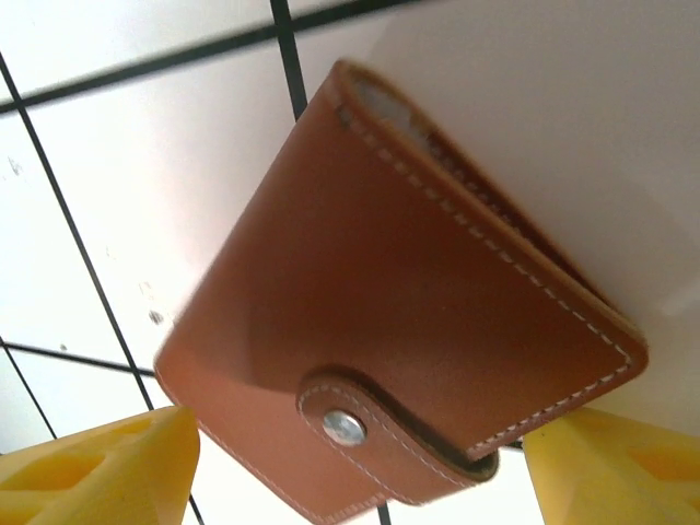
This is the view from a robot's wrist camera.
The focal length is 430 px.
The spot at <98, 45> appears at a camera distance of 10.9cm.
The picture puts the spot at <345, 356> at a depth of 7.9cm.
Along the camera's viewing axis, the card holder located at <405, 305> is 7.1cm out.
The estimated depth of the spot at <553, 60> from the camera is 7.0cm.
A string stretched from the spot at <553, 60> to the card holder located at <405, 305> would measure 4.7cm.
